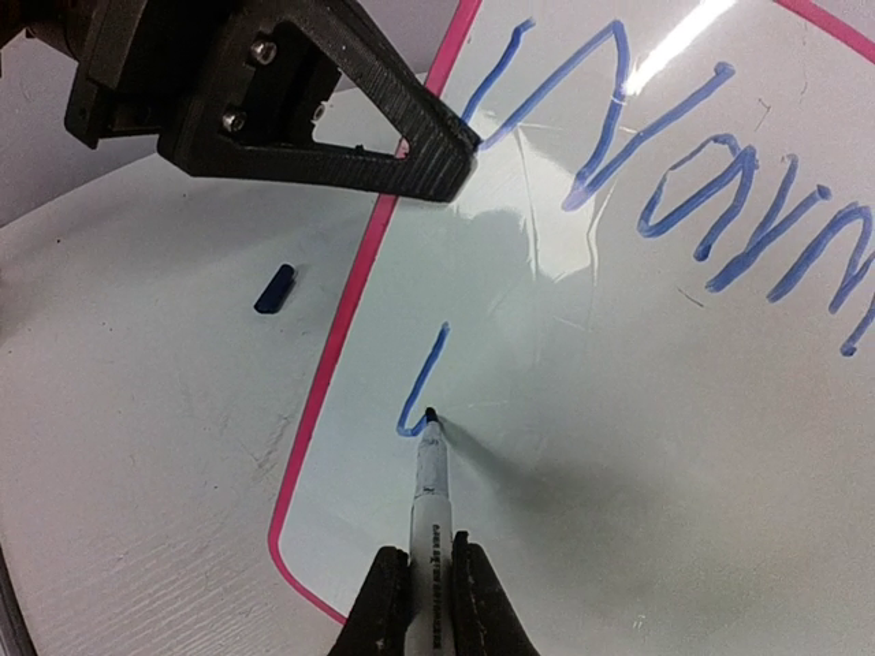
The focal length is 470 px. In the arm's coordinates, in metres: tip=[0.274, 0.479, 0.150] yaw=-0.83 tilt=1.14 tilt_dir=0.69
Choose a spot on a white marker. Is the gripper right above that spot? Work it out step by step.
White marker: pixel (427, 492)
Spot straight below the gripper: (399, 613)
Offset right in the picture ≈ -0.002 m
Offset up in the picture ≈ 0.017 m
Picture right, in the arm's axes = (cos(yaw), sin(yaw)) = (cos(-0.83), sin(-0.83)) = (0.675, -0.738)
Picture up, in the arm's axes = (-sin(yaw), cos(yaw)) = (0.738, 0.675)
Move = offset right × picture right + offset up × picture up = -0.002 × (0.675, -0.738) + 0.017 × (0.738, 0.675) = (0.011, 0.013) m
Target = tip + move = (0.274, 0.479) + (0.011, 0.013) = (0.285, 0.492) m
Distance to move = √(0.011² + 0.013²) = 0.017 m
Lined up (within 0.02 m)? 0.017 < 0.02, so yes
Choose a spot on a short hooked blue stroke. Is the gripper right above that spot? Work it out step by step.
Short hooked blue stroke: pixel (417, 387)
Spot straight below the gripper: (399, 613)
Offset right in the picture ≈ -0.003 m
Offset up in the picture ≈ 0.056 m
Picture right, in the arm's axes = (cos(yaw), sin(yaw)) = (cos(-0.83), sin(-0.83)) = (0.675, -0.738)
Picture up, in the arm's axes = (-sin(yaw), cos(yaw)) = (0.738, 0.675)
Move = offset right × picture right + offset up × picture up = -0.003 × (0.675, -0.738) + 0.056 × (0.738, 0.675) = (0.039, 0.040) m
Target = tip + move = (0.274, 0.479) + (0.039, 0.040) = (0.313, 0.519) m
Distance to move = √(0.039² + 0.040²) = 0.056 m
Lined up (within 0.02 m)? 0.056 ≥ 0.02, so no
